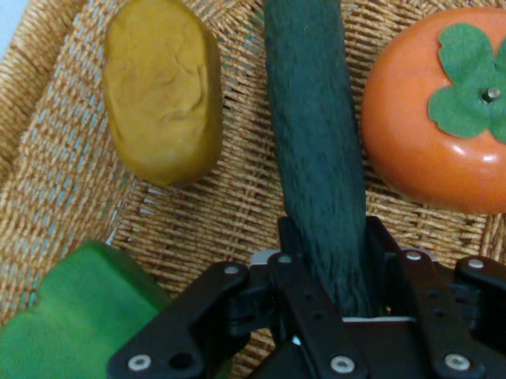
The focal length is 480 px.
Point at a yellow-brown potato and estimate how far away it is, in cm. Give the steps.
Position in the image: (167, 95)
Edges: (104, 95), (220, 89)
Apparent span = sqrt((220 - 104)^2 + (95 - 89)^2) = 116 px
Physical span: about 5.3 cm
Depth = focal length * physical span / apparent span = 480 * 5.3 / 116 = 21.9 cm
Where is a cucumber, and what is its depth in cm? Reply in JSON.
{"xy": [312, 118], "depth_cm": 18.3}
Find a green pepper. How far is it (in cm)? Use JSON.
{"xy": [72, 317], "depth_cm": 17.6}
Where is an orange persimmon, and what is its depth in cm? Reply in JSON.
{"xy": [435, 134], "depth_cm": 17.6}
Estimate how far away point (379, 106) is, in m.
0.189
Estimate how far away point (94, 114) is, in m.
0.246
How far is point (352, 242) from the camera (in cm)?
17.4
